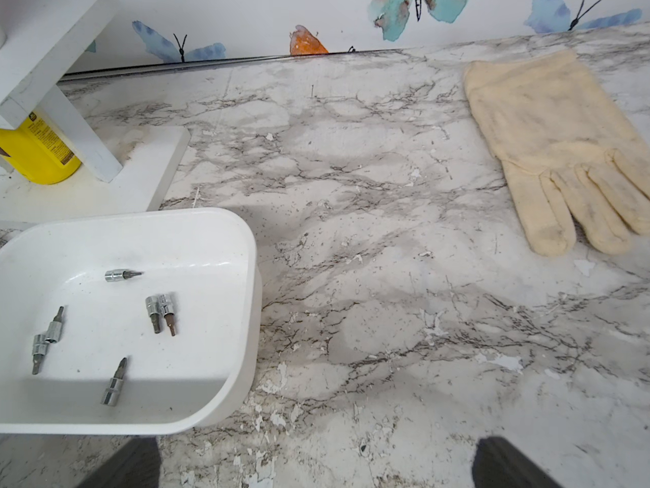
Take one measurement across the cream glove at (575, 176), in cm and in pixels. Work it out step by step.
True size ≈ 24.2 cm
Endpoints: (477, 61), (629, 240)
Size in pixels = sqrt((629 - 477)^2 + (240 - 61)^2) = 235 px
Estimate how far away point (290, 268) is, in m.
0.326
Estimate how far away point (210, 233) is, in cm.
30.6
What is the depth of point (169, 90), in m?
0.494
